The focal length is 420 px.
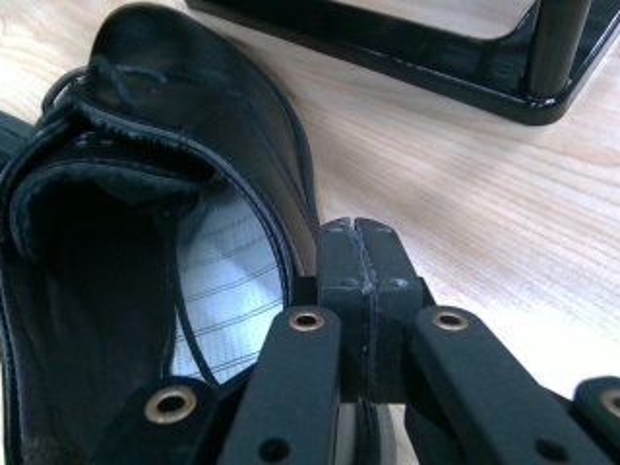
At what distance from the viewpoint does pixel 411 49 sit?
211 millimetres

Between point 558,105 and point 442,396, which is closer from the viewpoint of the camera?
point 442,396

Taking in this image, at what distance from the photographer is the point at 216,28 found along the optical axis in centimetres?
28.7

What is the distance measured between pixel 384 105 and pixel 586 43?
91 millimetres

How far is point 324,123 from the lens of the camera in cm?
22.2

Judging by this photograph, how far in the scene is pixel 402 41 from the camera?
215 mm

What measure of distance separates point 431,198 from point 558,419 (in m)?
0.142

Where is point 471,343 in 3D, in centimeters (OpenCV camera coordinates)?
(2.6, 1.8, 6.6)

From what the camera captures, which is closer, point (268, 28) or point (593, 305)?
point (593, 305)

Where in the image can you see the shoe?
(152,183)

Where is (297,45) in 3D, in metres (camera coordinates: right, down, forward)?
(-0.008, -0.114, 0.255)

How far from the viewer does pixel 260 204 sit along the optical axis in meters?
0.108

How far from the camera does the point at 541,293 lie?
155 mm

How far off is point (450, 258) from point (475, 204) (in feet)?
0.089

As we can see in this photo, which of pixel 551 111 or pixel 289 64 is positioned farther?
pixel 289 64

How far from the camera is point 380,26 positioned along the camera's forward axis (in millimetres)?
225

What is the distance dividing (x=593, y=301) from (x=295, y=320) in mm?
129

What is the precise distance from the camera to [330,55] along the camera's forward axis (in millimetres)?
241
